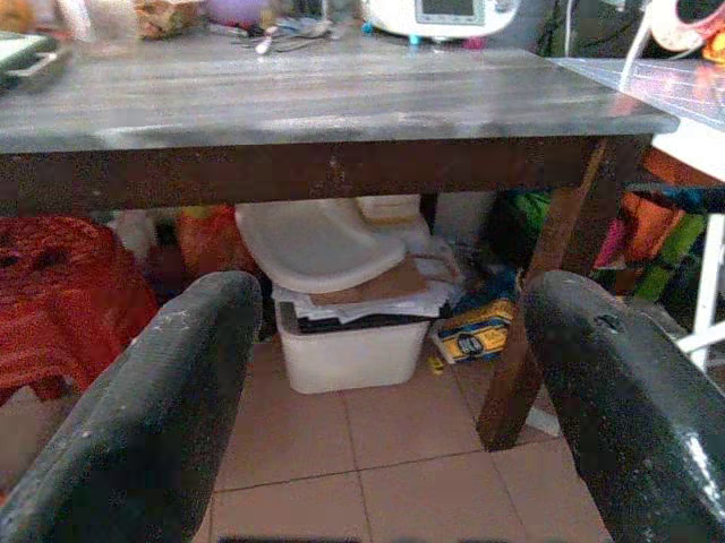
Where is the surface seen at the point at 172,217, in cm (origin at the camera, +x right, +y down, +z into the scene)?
(-41.8, -11.5, 100.3)

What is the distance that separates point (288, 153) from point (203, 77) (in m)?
0.176

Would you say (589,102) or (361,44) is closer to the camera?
(589,102)

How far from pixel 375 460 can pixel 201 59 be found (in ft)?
2.441

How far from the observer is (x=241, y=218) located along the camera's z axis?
100.4 cm

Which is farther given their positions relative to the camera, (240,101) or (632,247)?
(632,247)

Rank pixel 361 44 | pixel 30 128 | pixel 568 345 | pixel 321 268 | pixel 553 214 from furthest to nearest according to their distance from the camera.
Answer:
pixel 321 268 → pixel 361 44 → pixel 553 214 → pixel 30 128 → pixel 568 345

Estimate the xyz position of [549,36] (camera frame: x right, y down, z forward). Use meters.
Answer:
(0.403, -0.511, 1.004)

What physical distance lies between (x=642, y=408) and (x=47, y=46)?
73.1 centimetres

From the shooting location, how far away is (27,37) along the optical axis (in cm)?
57.7

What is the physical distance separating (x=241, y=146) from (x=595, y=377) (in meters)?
0.418

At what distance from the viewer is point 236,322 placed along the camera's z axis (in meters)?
0.085

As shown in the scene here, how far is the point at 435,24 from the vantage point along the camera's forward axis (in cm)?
74.1

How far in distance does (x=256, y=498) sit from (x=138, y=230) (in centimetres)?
58.3

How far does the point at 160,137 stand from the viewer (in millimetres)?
398

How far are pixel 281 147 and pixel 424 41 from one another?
460 millimetres

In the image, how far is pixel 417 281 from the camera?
3.091ft

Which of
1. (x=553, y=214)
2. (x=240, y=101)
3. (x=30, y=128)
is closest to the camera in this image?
(x=30, y=128)

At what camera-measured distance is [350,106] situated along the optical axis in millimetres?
468

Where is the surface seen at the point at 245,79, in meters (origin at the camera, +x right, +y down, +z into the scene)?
(-0.139, -0.221, 0.533)

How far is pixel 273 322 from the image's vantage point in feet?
3.550

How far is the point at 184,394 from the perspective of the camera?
0.064 meters

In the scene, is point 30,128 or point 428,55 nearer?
point 30,128
